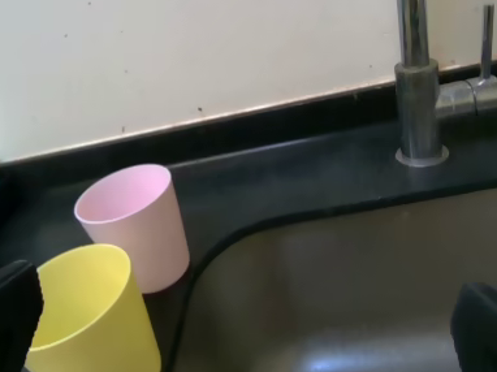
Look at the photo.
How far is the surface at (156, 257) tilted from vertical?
3 deg
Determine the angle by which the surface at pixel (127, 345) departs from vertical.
2 deg
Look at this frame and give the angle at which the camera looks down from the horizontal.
33 deg
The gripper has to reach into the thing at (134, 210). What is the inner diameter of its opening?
6.8 centimeters
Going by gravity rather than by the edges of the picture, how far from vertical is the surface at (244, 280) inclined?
9 deg
